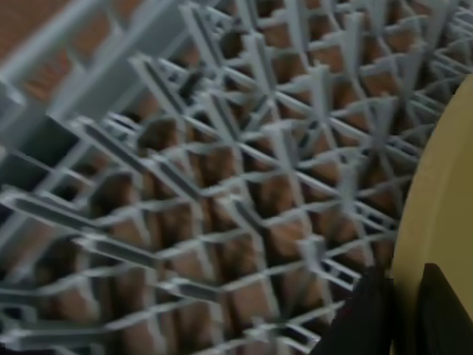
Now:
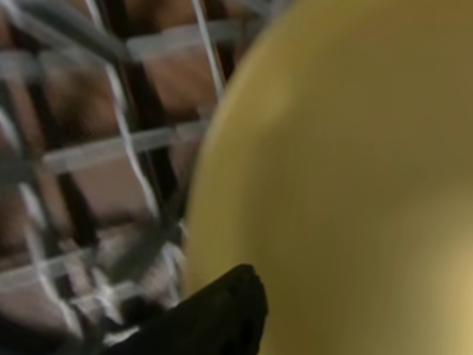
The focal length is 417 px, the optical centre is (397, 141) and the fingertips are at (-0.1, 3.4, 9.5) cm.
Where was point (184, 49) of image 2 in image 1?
[289, 219]
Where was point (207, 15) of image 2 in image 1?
[304, 201]
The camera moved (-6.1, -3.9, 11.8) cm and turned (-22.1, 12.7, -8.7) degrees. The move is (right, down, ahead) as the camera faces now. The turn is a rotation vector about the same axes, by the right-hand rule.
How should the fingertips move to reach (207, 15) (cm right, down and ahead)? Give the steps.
In image 1: (304, 201)
Lens distortion: small
With the camera's turn undone = (304, 201) rotated by (22.1, -12.7, 8.7) degrees = (199, 11)
Disparity in x = 199 - 207 = -8 px, too small to triangulate
Depth by eye ~ 18.1 cm
Right of the camera = (x - centre x) * depth / focal length = (207 - 397) * 18.1 / 417 = -8.2 cm
Down from the camera = (y - centre y) * depth / focal length = (15 - 141) * 18.1 / 417 = -5.5 cm
Offset = (right, down, depth) - fingertips = (-8.2, -5.5, 18.1) - (-0.1, 3.4, 9.5) = (-8.1, -8.9, 8.6) cm
Between the fingers? no
